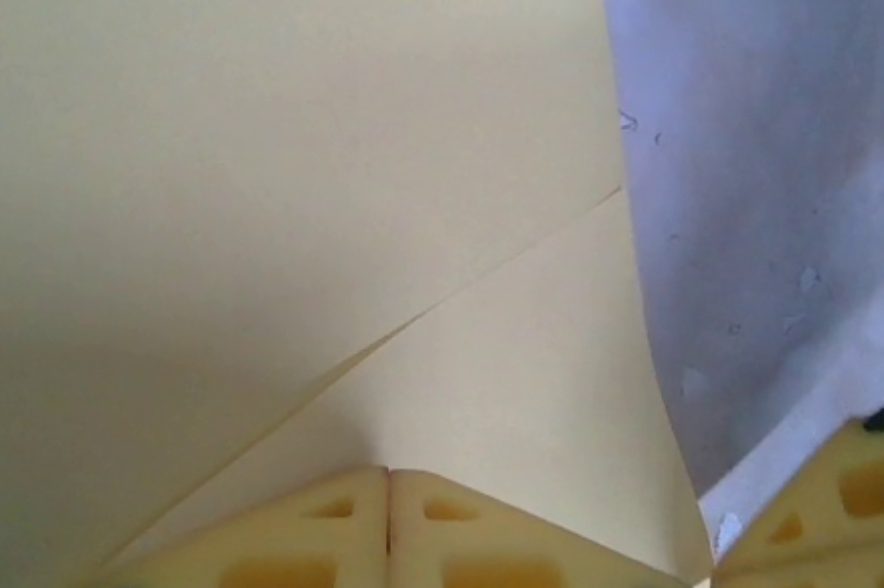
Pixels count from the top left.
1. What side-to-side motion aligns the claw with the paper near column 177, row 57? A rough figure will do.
Left by 2cm
